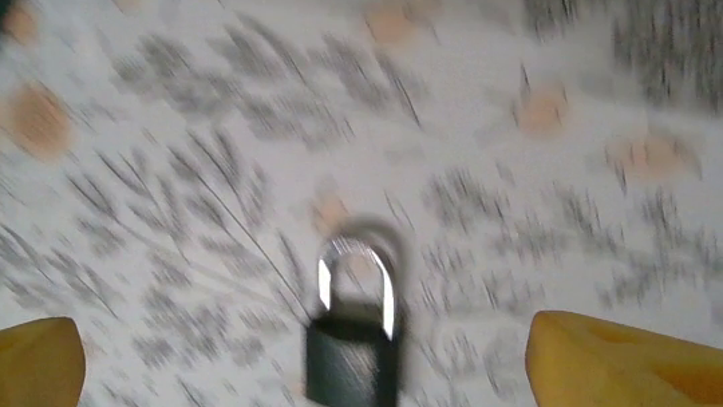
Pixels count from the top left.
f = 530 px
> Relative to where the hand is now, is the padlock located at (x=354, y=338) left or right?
My answer: right.
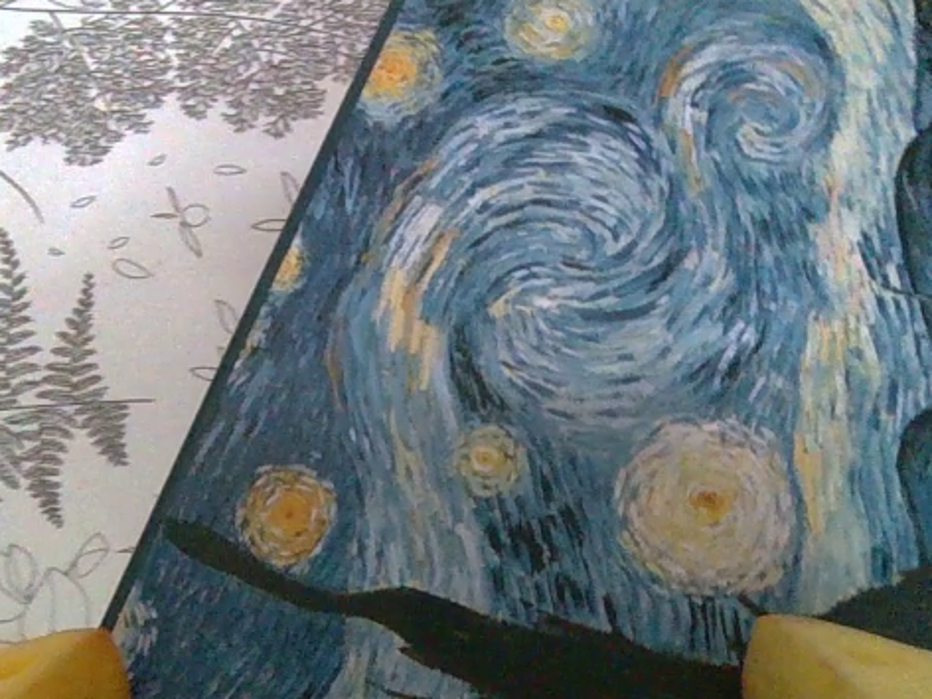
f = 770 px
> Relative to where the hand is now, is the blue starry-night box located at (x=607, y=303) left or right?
My answer: right.
